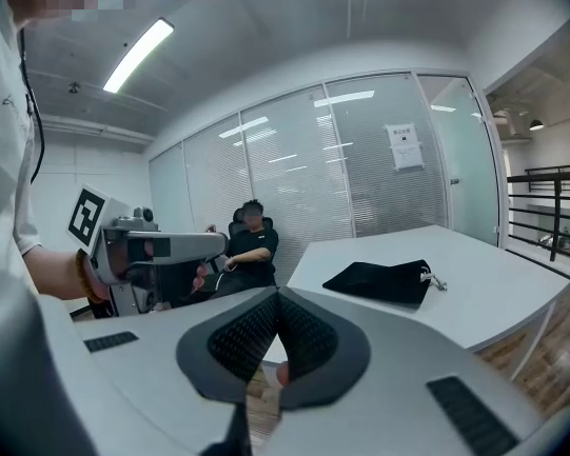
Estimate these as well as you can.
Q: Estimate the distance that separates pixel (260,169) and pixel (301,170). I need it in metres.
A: 0.50
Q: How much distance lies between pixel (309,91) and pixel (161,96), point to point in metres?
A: 2.87
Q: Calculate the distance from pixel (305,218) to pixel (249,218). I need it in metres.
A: 0.62
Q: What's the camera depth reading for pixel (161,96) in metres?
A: 1.98
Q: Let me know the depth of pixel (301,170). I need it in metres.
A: 1.66
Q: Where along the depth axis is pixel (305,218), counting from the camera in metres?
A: 1.75
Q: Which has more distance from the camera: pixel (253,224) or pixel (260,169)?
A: pixel (260,169)
